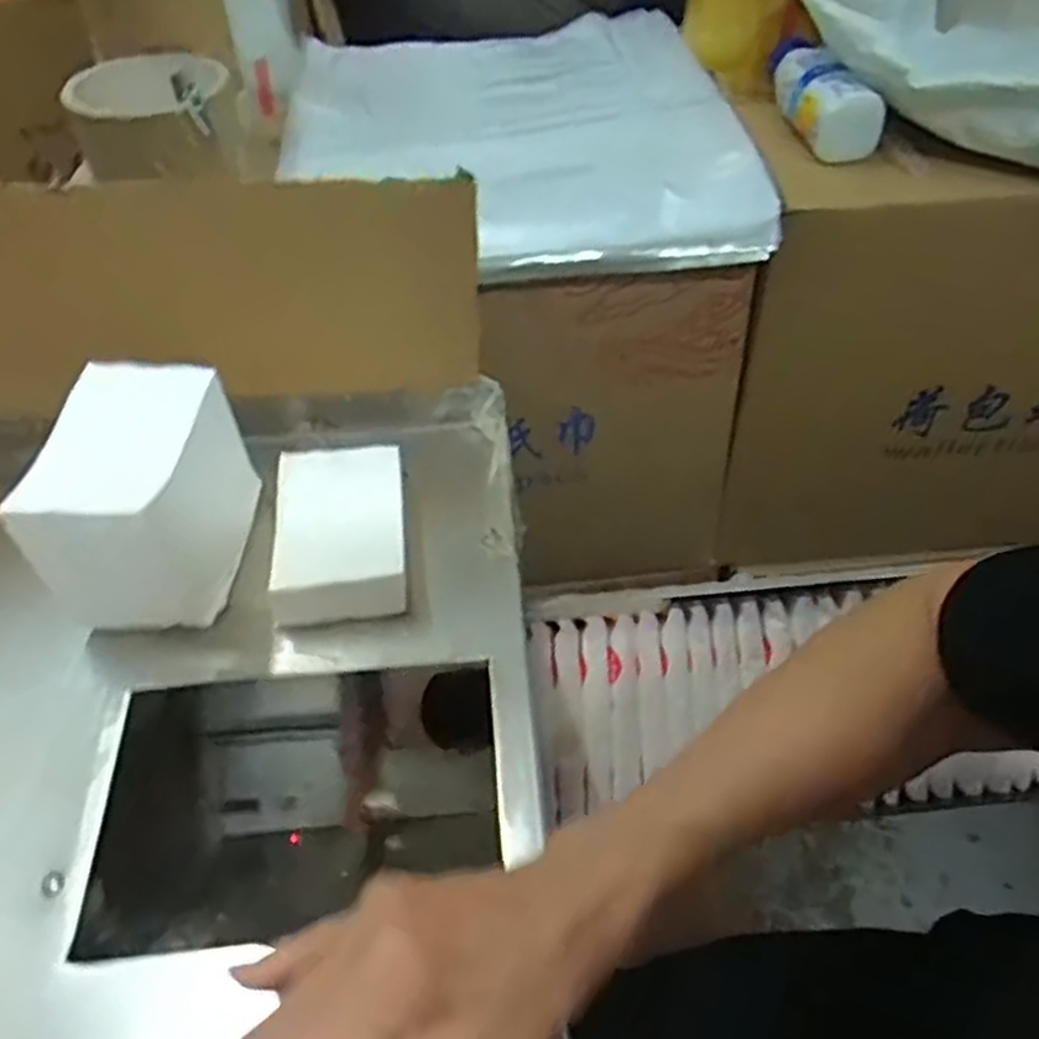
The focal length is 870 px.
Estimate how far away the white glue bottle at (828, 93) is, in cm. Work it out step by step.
Edges: (771, 59), (875, 150)
Real size ≈ 10.3 cm
Size in the image = √((875 − 771)² + (150 − 59)²) = 138 px
Depth = focal length × real size ÷ size in the image = 870 × 10.3 ÷ 138 = 64.9 cm
